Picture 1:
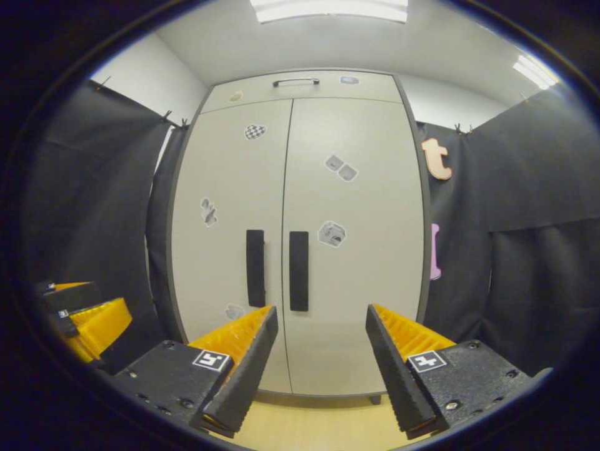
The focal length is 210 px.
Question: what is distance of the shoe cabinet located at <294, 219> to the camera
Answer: 34.2 centimeters

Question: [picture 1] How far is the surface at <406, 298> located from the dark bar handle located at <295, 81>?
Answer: 60.1 centimeters

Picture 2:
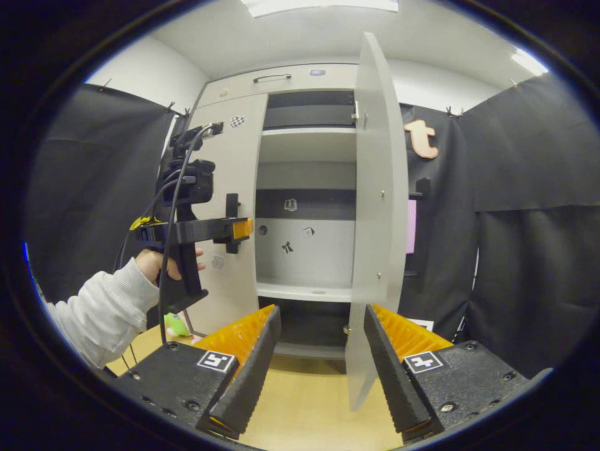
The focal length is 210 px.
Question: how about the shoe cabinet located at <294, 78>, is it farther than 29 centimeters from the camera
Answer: yes

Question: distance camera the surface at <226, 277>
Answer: 47.5 centimeters

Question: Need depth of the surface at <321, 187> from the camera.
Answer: 67.6 centimeters

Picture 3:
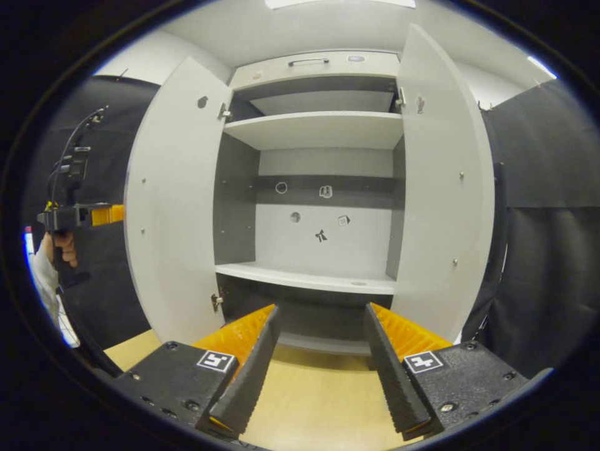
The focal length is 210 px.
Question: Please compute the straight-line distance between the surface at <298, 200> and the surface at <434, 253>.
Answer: 53.6 centimeters

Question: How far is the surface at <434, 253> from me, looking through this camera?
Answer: 21.2 centimeters

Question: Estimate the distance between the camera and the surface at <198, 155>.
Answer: 42.2 centimeters

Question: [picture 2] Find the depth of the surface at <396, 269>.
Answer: 15.7 centimeters

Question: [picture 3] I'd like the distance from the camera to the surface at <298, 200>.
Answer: 69.9 centimeters

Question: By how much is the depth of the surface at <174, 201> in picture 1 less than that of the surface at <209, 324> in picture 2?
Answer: 14.8 centimeters

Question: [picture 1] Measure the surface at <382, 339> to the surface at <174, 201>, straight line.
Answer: 43.9 centimeters

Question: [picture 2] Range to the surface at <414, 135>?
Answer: 87.1 centimeters

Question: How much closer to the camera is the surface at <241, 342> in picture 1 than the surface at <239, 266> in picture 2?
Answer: 37.2 centimeters

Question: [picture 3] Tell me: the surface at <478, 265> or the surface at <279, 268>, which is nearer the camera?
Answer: the surface at <478, 265>

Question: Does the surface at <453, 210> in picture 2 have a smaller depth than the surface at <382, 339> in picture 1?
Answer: no

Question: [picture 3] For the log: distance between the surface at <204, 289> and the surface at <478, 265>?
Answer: 56.5 centimeters

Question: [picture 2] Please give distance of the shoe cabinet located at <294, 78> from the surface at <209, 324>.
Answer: 86.4 centimeters

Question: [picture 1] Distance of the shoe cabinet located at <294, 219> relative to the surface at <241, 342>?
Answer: 26.4 centimeters

